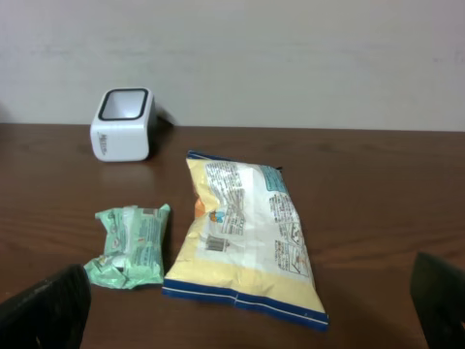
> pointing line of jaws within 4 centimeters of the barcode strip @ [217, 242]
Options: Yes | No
No
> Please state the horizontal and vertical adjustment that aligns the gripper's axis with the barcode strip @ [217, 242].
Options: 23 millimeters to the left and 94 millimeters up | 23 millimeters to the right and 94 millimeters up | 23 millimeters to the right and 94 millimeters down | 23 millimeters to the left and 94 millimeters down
23 millimeters to the left and 94 millimeters down
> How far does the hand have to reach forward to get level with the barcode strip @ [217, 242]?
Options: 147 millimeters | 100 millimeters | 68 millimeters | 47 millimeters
147 millimeters
